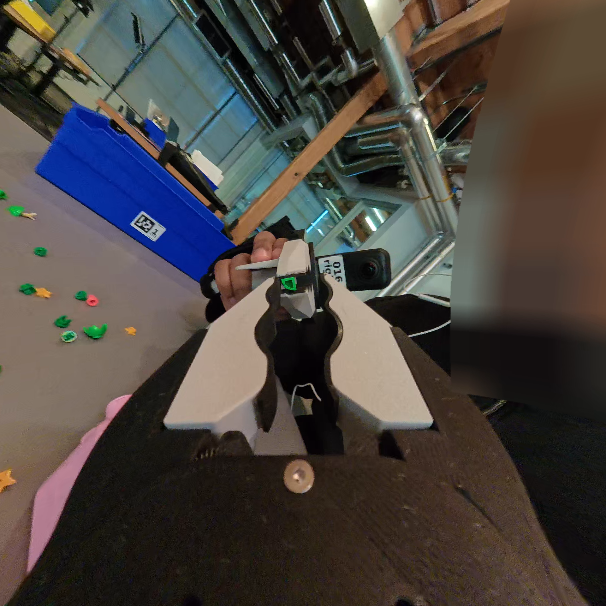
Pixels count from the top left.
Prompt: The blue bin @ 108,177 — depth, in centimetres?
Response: 35.7 centimetres

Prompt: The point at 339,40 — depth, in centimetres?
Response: 233.6 centimetres

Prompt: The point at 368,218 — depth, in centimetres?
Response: 444.0 centimetres

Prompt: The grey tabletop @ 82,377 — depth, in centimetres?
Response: 17.0 centimetres

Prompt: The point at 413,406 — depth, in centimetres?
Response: 6.8 centimetres

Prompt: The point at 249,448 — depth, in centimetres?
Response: 5.9 centimetres

